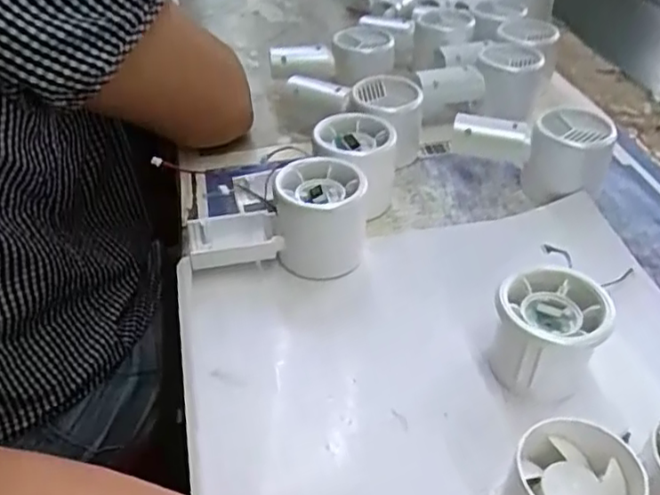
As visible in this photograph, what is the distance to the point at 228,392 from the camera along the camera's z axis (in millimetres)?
355

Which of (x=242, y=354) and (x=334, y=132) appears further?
(x=334, y=132)

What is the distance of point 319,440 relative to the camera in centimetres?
32.9

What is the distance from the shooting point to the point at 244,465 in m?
0.324

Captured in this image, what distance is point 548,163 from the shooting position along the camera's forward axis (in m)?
0.464

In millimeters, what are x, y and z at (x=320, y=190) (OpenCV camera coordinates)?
(-6, -36, 413)

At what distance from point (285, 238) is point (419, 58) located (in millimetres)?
312

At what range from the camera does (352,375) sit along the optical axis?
359mm

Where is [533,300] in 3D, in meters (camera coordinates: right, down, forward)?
(0.107, 0.028, 0.344)

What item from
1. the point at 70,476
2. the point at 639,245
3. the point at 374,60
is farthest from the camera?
the point at 374,60

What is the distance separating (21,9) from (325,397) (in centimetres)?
26.2

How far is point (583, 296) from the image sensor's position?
0.354 meters

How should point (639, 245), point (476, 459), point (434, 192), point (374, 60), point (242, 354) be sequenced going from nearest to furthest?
point (476, 459), point (242, 354), point (639, 245), point (434, 192), point (374, 60)

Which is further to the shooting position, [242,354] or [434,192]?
[434,192]

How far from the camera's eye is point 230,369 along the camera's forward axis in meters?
0.367

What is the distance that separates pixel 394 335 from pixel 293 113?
9.93 inches

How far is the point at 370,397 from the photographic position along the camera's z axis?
0.350 m

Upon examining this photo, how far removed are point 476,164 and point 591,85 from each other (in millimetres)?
206

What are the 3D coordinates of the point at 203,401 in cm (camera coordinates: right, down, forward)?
(-6.8, 8.3, 35.1)

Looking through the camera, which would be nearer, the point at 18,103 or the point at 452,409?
the point at 452,409

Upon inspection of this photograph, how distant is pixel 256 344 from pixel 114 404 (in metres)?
0.249

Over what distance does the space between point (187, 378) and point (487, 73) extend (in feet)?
1.171

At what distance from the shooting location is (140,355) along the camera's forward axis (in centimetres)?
60.1
